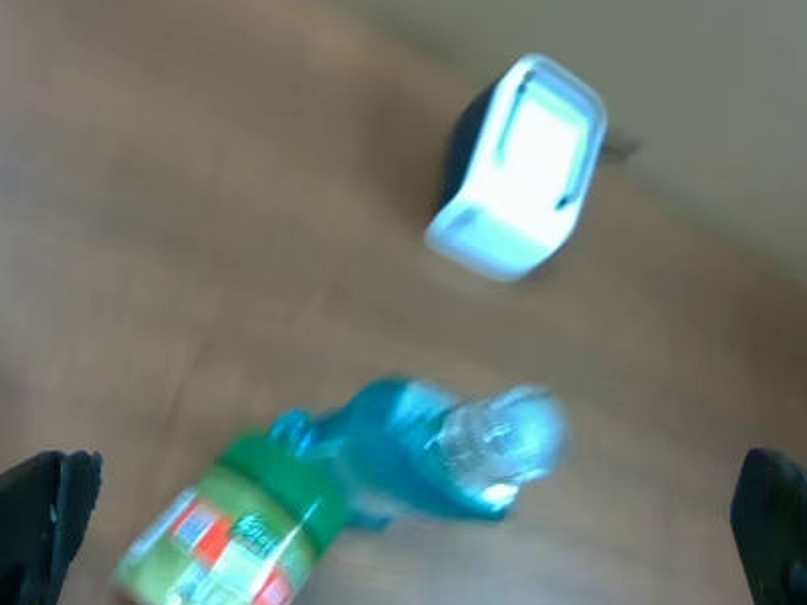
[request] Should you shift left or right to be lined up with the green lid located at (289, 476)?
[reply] It's left for the green lid located at (289, 476).
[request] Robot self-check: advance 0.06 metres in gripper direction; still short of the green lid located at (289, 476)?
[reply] Yes
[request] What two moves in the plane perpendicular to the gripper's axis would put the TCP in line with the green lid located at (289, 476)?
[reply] Move the gripper 0.052 metres to the left and 0.143 metres down.
